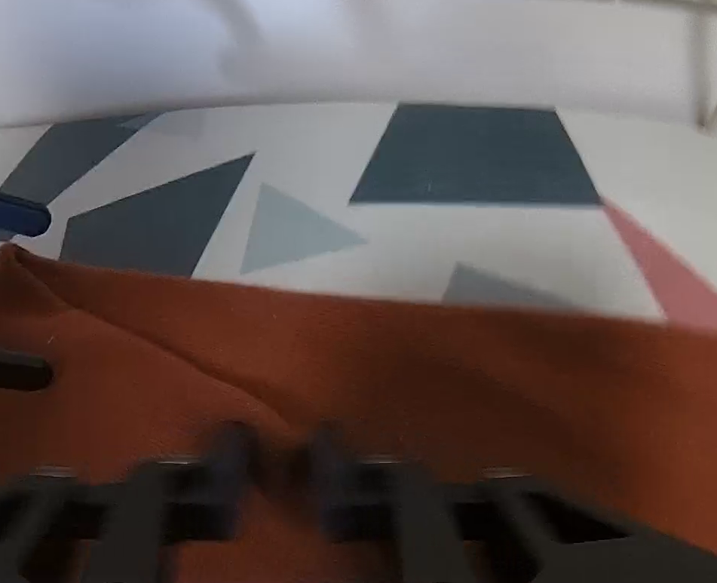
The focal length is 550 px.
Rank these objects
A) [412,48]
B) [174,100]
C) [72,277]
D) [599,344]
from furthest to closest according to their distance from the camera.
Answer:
[174,100]
[412,48]
[72,277]
[599,344]

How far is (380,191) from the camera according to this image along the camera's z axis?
244 millimetres

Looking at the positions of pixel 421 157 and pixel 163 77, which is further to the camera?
pixel 163 77

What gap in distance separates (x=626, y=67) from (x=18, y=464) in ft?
1.029

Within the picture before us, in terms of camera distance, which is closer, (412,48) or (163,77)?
(412,48)

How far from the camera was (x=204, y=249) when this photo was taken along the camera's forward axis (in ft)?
0.797

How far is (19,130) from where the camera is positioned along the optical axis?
373 millimetres

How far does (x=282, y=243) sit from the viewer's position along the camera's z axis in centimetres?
23.5

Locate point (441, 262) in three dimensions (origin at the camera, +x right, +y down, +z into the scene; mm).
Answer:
(32, -11, 214)

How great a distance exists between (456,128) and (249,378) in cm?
16.2

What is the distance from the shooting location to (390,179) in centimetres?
24.7

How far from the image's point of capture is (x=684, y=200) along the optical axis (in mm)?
209

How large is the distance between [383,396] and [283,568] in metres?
0.056

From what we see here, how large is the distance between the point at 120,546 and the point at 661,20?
0.924ft

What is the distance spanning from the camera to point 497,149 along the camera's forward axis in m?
0.247

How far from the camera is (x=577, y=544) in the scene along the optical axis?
2.64 inches

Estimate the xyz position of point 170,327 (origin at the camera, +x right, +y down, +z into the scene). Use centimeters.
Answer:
(-7.0, 1.4, 20.1)

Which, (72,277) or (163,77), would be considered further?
(163,77)

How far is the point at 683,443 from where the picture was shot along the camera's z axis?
5.15 inches

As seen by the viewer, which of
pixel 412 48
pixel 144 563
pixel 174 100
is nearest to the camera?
pixel 144 563

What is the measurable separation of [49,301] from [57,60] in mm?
236

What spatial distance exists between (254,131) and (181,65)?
9.0 cm

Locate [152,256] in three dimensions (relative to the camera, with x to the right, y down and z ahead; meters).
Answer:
(-0.094, -0.017, 0.247)
